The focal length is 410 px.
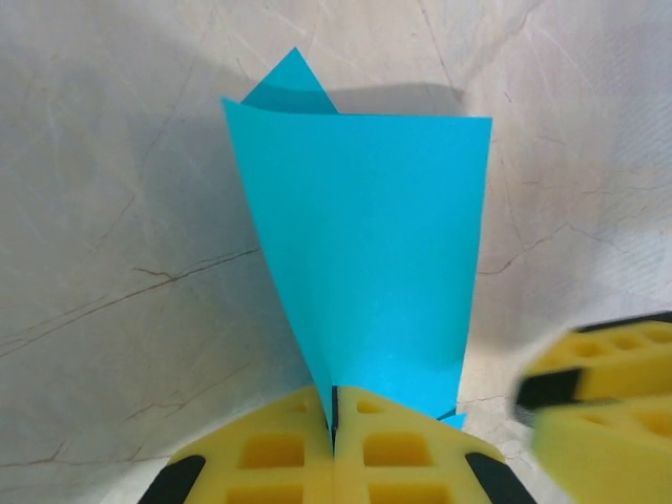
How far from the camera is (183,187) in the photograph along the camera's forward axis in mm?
79

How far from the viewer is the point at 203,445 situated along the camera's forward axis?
0.07 m

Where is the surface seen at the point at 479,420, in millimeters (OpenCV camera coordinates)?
(64, 72, 176)

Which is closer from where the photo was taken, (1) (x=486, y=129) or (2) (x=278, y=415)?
(2) (x=278, y=415)

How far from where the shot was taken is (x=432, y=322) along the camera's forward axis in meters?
0.14

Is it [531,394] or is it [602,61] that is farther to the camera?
[602,61]

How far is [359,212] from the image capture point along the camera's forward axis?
0.346ft

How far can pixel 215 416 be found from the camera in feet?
0.31

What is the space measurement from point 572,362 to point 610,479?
0.04 m

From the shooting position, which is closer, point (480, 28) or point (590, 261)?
point (480, 28)

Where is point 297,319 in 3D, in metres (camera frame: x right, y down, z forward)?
(-0.008, 0.016, 0.102)

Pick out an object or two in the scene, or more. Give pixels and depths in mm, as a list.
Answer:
- folded blue paper (366,242): 109 mm

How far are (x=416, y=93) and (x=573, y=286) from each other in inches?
5.82

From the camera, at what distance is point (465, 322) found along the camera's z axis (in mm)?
150

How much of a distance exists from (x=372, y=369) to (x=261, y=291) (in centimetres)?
4.7

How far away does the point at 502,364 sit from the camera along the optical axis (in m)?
0.18

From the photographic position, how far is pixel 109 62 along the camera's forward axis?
6.7 centimetres

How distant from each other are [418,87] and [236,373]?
86 millimetres
